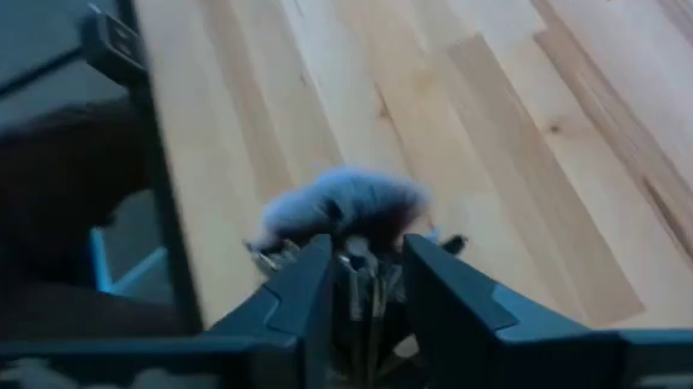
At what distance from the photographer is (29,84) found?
1.567 meters

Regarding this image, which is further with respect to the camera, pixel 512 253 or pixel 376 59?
pixel 376 59

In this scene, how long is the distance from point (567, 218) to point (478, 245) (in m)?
0.058

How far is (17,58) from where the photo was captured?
1619 millimetres

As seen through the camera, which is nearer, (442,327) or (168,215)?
(442,327)

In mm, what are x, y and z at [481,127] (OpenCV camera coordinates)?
(97, -48, 286)

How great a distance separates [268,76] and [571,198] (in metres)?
0.249

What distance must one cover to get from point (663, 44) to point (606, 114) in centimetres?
6.4

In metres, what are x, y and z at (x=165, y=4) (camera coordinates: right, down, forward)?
(-0.180, -0.190, 0.384)

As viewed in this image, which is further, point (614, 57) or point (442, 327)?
point (614, 57)

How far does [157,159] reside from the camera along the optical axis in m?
0.342

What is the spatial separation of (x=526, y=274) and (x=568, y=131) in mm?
103

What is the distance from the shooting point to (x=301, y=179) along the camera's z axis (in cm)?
30.7

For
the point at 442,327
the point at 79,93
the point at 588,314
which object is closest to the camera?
the point at 442,327

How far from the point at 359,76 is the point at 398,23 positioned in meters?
0.055

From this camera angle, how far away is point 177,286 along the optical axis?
0.309 metres

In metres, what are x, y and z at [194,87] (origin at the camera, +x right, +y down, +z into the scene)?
(-0.137, -0.096, 0.351)

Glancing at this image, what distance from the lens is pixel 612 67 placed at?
27.6cm

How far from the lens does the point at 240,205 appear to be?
1.029 ft

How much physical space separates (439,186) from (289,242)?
15.5cm

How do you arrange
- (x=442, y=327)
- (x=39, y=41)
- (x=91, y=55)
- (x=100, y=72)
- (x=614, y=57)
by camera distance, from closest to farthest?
(x=442, y=327)
(x=614, y=57)
(x=91, y=55)
(x=100, y=72)
(x=39, y=41)

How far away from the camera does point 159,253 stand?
34.0cm

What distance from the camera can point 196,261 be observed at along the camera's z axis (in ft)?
1.020
